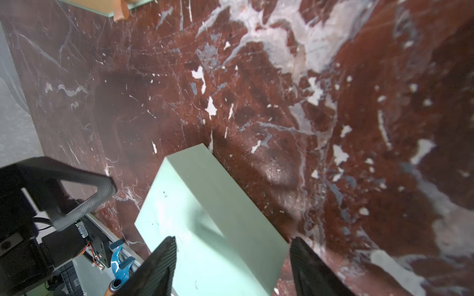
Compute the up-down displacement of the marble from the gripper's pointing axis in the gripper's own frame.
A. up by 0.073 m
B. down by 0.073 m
A
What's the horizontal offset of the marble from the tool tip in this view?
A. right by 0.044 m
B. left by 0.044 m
A
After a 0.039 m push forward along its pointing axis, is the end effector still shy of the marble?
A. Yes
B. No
B
